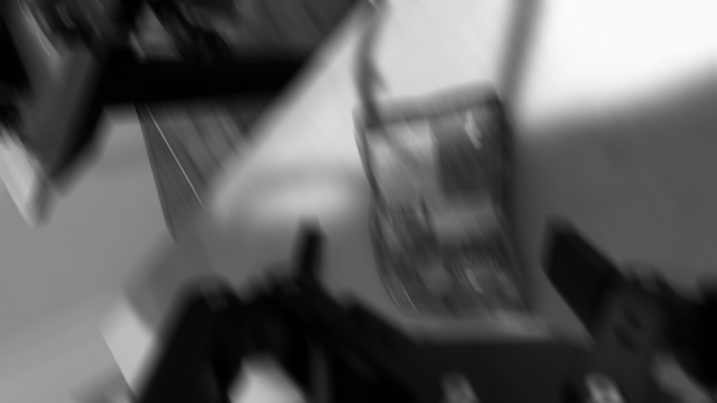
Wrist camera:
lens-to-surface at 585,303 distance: 5.3 inches.
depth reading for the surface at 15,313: 47.5 inches.
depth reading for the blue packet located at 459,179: 7.9 inches.
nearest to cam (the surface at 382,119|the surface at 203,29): The surface at 382,119.
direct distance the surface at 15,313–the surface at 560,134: 60.9 inches.
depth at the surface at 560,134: 7.3 inches.
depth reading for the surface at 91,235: 56.6 inches.
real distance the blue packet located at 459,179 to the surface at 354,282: 4.6 inches.
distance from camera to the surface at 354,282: 11.1 inches.
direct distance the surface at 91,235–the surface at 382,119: 61.2 inches.
